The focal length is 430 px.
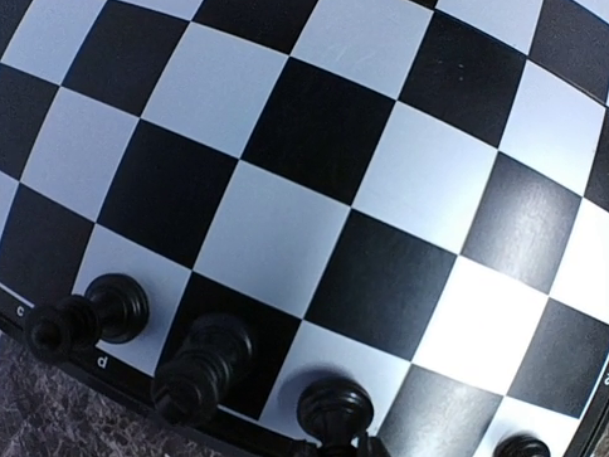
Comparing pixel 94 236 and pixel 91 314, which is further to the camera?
pixel 94 236

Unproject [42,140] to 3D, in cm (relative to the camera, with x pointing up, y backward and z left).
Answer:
(2.6, -11.2, 8.0)

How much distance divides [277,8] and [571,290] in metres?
0.118

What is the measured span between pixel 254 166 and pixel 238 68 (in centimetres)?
2.8

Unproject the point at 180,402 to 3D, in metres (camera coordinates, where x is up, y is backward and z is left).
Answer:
(-0.029, -0.066, 0.021)

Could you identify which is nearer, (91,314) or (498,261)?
(91,314)

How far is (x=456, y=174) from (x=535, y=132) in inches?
1.14

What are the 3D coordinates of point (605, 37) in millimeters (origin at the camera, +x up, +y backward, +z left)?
(65, -110, -100)

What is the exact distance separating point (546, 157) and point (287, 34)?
82mm

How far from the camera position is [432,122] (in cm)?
11.0

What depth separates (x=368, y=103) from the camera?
111 mm

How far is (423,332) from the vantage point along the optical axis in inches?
4.31

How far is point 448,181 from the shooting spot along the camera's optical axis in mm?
110

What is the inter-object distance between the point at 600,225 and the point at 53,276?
0.536 feet

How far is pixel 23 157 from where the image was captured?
0.113 m

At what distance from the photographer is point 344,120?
11.1 centimetres

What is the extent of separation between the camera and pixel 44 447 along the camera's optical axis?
12.8 centimetres

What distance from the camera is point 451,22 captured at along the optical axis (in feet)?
0.364

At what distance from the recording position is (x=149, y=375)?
111mm

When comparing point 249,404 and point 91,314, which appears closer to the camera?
point 91,314
